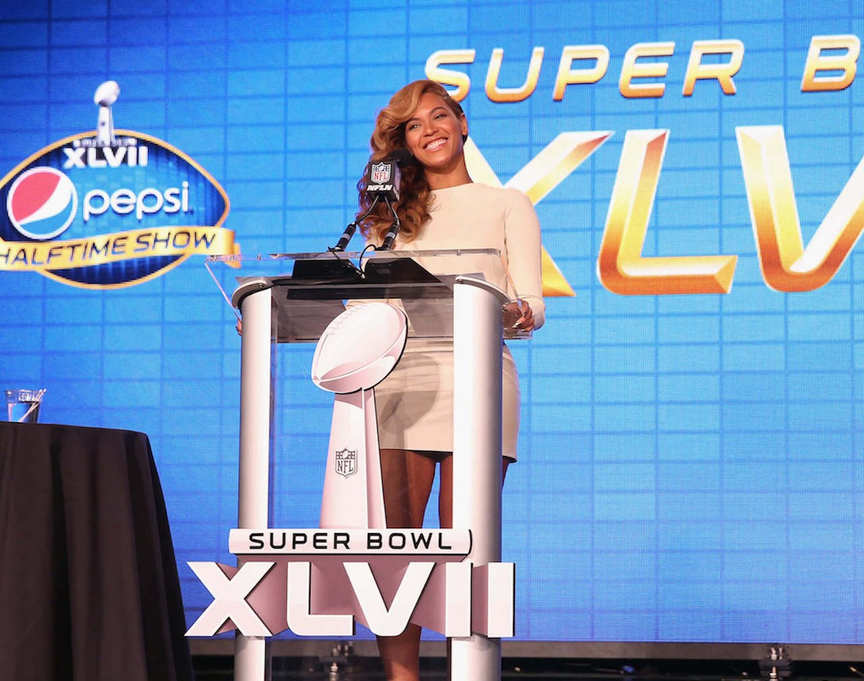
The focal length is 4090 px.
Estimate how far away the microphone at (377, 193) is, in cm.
1068.5
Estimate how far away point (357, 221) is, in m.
10.54
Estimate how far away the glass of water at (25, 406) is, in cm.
1124.1
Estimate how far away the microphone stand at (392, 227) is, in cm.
1062.4
